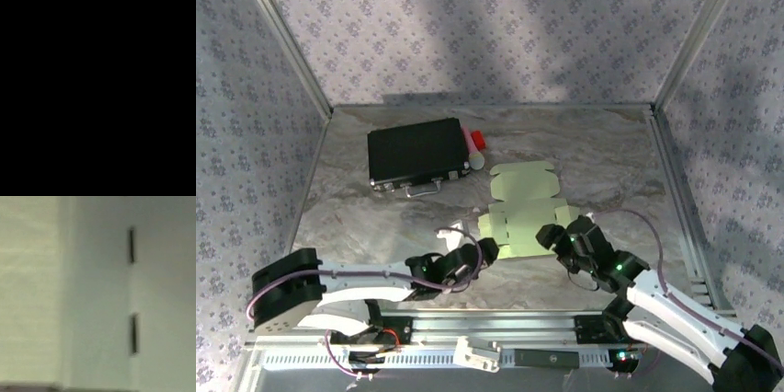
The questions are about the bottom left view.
[request] Estimate how far from the lens the paper box at pixel <172, 324> is. In mm, please.
[reply] 206 millimetres
[request] Please compute the straight-line distance between the paper box at pixel <172, 324> and pixel <119, 307>. In mm, please.
[reply] 39 millimetres
[request] I want to know how far pixel <140, 235> is from the camera. In mm, please.
[reply] 205 millimetres
[request] What is the direct line distance between pixel <15, 333> and pixel <140, 235>, in mm?
[reply] 87 millimetres
[request] So how far is pixel <112, 361> from pixel <91, 361>, in mm?
[reply] 13 millimetres
